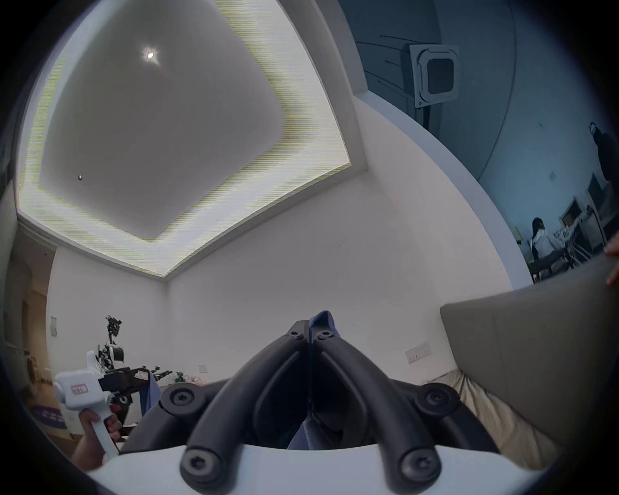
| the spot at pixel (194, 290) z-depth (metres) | 2.03 |
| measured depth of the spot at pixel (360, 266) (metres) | 1.41 |
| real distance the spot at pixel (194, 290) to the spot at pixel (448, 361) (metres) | 2.75 |
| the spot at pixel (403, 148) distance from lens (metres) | 0.75 |
